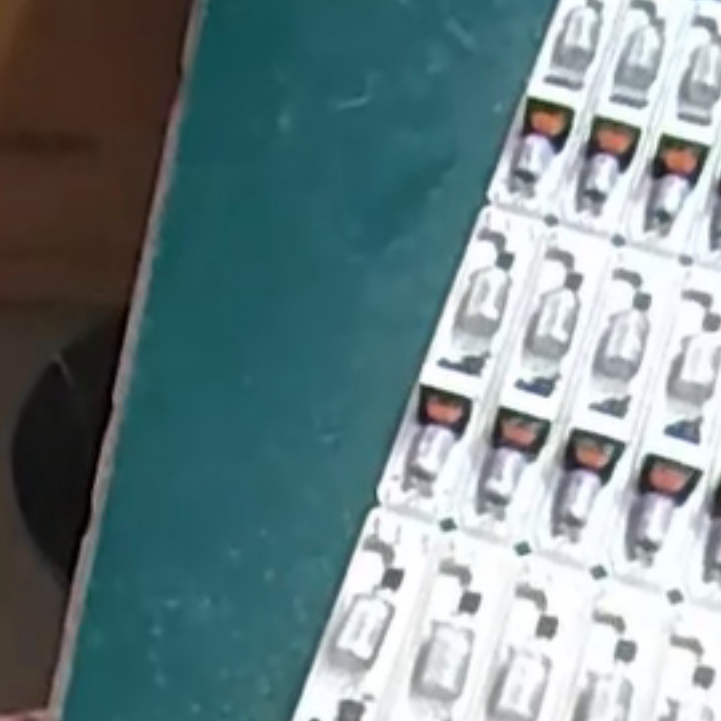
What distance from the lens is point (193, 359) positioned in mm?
331

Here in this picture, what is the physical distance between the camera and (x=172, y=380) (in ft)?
1.080

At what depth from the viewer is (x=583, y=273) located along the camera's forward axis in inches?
13.27

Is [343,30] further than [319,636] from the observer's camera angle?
Yes

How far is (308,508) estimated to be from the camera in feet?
1.026

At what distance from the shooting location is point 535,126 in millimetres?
351

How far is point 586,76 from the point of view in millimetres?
357

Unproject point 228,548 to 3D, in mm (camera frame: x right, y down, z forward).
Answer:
(-25, 36, 309)

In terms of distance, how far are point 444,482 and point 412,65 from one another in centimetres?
10.6

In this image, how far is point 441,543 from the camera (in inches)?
12.12

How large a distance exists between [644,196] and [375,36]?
0.074 meters

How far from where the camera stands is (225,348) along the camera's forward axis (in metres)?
0.332

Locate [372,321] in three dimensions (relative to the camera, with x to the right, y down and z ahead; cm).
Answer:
(0.3, -0.8, 33.3)

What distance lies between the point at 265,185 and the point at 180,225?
0.067ft

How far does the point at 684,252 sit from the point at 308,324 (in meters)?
0.082

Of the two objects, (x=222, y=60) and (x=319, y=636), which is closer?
(x=319, y=636)

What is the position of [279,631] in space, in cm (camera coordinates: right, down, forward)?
(-1.5, 5.0, 30.0)

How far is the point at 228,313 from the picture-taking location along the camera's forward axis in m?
0.335

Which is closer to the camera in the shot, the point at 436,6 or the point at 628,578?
the point at 628,578

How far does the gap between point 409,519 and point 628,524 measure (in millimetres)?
42

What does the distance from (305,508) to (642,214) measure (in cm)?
9.8
